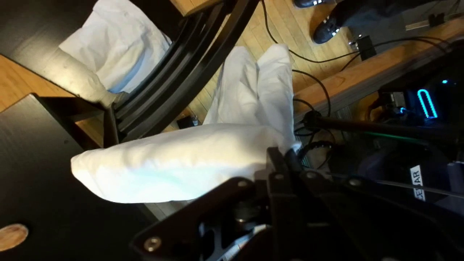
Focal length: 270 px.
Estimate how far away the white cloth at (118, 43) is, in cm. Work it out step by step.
True size ≈ 22.9 cm
Edges: (93, 71), (144, 14)
Size in pixels = sqrt((144 - 93)^2 + (71 - 14)^2) = 76 px
Depth = focal length * true size / size in pixels = 270 * 22.9 / 76 = 81.4 cm
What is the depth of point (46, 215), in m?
0.590
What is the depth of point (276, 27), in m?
1.501
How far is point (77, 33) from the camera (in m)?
0.782
